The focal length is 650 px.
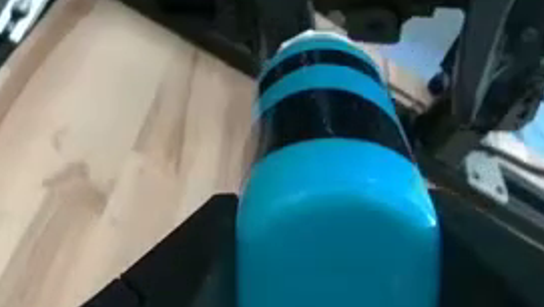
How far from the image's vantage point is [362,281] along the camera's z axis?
0.294 ft

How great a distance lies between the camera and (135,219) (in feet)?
1.296

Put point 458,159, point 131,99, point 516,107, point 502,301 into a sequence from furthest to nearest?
point 458,159 > point 516,107 > point 131,99 > point 502,301

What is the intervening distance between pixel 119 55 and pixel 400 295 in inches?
16.93

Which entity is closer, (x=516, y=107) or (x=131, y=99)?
(x=131, y=99)

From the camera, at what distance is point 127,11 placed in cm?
53.0

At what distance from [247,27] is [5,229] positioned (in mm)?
185

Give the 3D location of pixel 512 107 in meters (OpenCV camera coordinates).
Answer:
(0.204, -0.039, 0.549)

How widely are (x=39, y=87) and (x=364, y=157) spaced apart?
369 millimetres

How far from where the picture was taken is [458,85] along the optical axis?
0.617 feet

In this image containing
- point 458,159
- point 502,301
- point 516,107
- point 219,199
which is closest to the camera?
point 502,301

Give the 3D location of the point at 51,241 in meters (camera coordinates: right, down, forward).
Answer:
(-0.118, 0.047, 0.355)

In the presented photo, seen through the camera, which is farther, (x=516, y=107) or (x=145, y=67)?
(x=516, y=107)

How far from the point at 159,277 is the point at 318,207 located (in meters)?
0.023

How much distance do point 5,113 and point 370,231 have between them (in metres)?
0.352

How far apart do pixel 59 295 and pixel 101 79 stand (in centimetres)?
17.6

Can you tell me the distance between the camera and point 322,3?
253 millimetres

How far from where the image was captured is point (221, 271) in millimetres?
83

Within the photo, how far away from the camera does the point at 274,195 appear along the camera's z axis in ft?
0.294

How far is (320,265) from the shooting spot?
0.089 metres

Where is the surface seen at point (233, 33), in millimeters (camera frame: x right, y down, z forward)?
(-15, -47, 252)

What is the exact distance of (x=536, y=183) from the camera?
71.9 centimetres

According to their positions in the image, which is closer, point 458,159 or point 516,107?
point 516,107
